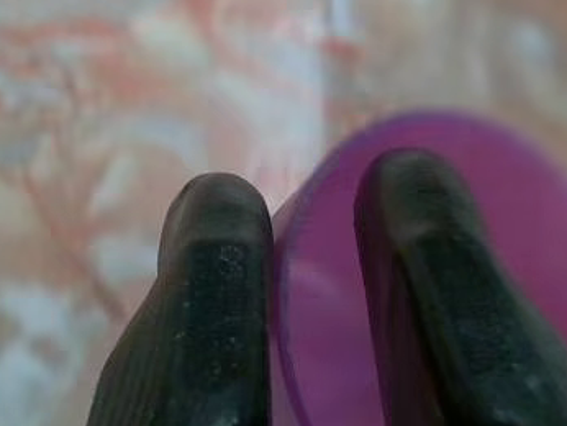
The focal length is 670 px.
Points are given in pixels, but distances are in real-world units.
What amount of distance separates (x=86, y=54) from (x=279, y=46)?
6.4 centimetres

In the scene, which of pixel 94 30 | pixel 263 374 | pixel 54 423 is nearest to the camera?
pixel 263 374

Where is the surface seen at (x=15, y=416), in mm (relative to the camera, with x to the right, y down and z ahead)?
(-68, 52, 171)

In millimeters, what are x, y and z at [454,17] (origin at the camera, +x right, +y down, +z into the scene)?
(64, -73, 247)

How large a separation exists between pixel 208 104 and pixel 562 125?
0.13m

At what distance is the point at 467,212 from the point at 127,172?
0.13 m

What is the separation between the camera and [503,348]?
0.06m

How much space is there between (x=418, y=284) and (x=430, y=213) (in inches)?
0.59

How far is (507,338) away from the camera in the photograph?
63mm

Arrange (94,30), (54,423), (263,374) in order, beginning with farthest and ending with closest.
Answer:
(94,30) → (54,423) → (263,374)

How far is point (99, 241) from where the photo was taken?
0.623 ft

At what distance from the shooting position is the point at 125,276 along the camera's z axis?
0.19 meters

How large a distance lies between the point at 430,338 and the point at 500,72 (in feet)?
0.65

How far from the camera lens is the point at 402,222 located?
0.08 meters

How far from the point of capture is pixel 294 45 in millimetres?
227

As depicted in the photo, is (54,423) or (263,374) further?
(54,423)

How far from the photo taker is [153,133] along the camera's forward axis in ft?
0.67

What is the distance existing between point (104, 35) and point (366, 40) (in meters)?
0.09

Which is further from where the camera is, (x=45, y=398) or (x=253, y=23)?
(x=253, y=23)

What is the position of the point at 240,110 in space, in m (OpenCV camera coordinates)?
(-0.014, -0.033, 0.214)

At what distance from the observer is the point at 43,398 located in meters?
0.17

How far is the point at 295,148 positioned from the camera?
214 mm
